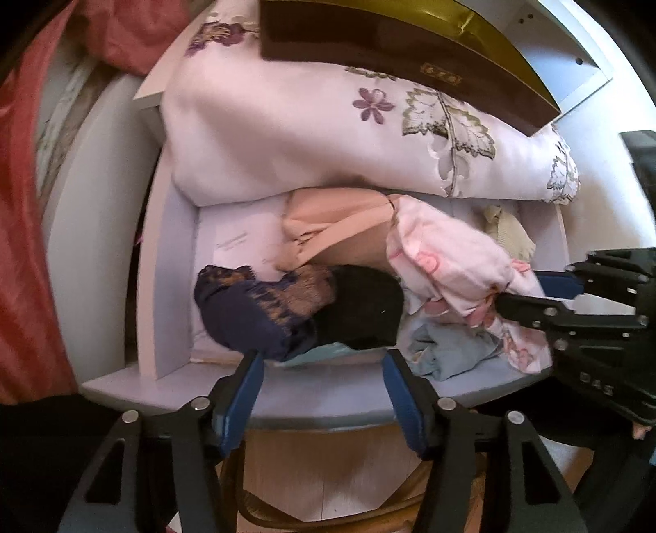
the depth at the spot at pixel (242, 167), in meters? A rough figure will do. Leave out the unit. 0.18
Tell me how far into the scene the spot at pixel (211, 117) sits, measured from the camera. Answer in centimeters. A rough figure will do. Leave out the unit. 15
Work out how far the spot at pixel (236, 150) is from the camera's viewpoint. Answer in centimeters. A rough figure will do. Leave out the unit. 17
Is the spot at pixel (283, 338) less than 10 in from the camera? Yes
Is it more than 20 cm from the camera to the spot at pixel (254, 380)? No
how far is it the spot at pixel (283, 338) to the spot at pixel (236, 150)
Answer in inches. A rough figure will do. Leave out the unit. 6
